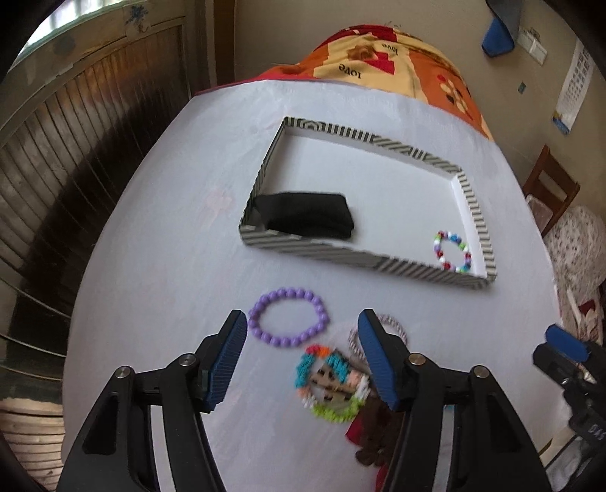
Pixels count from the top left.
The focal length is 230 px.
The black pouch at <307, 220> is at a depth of 24.1 centimetres.
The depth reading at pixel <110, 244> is 22.3 centimetres.
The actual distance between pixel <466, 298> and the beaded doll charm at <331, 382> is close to 21.2 centimetres.
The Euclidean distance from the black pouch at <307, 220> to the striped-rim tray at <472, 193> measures 28.9 centimetres.
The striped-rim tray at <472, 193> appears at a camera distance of 30.2 centimetres.
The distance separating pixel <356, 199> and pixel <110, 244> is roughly 33.3 centimetres.
